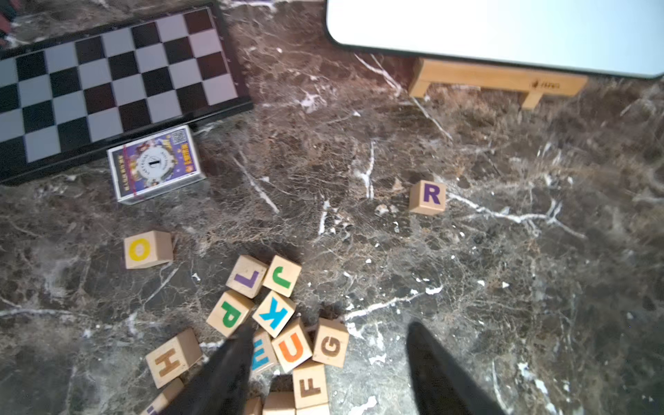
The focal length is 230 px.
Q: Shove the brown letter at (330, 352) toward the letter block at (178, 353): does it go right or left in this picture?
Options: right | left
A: left
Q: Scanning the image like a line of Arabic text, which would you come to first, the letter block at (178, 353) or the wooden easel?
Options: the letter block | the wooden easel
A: the wooden easel
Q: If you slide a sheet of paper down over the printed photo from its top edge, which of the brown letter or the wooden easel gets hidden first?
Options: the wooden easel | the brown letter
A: the wooden easel
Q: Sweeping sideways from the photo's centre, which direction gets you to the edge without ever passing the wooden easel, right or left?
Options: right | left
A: left
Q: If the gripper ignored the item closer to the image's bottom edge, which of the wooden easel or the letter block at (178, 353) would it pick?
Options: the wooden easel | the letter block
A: the wooden easel
